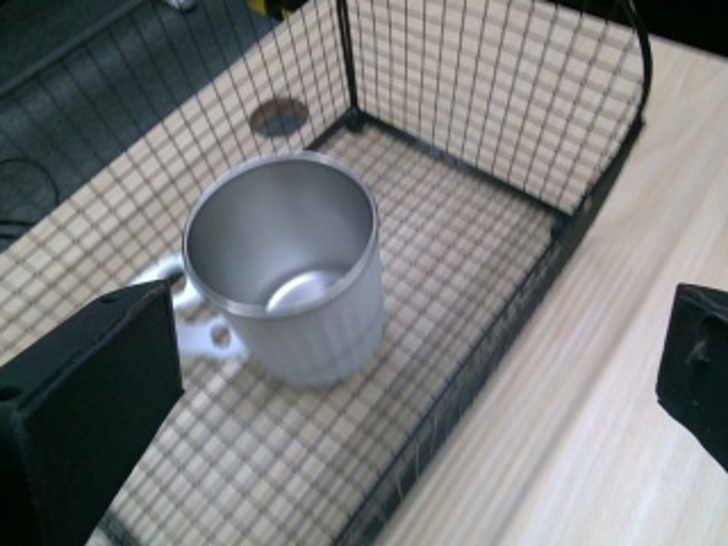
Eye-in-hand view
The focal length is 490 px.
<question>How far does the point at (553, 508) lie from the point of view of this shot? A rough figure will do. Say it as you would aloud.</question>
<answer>Two hundred fifty millimetres.</answer>
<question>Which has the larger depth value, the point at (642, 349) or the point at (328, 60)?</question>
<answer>The point at (328, 60).</answer>
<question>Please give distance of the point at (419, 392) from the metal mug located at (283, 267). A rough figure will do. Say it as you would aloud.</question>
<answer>One hundred fifteen millimetres.</answer>
